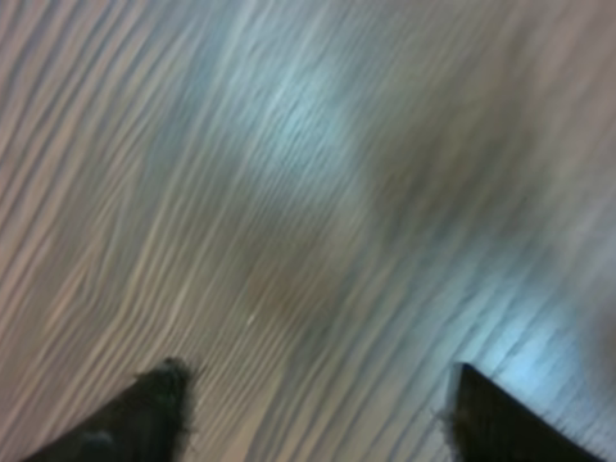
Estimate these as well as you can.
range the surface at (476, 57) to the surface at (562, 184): 56 mm
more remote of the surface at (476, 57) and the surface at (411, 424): the surface at (411, 424)
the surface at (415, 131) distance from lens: 151 mm
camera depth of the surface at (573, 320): 158 mm
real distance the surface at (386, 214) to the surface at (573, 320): 84 mm
